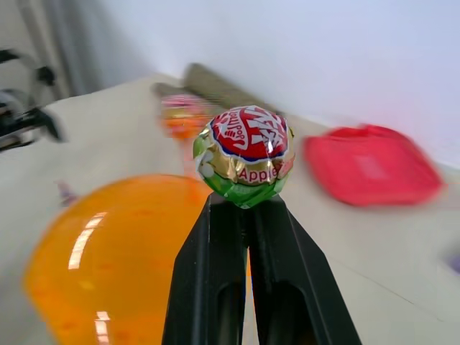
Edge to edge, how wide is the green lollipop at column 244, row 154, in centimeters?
2.6 cm
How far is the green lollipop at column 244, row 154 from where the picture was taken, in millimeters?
68 mm
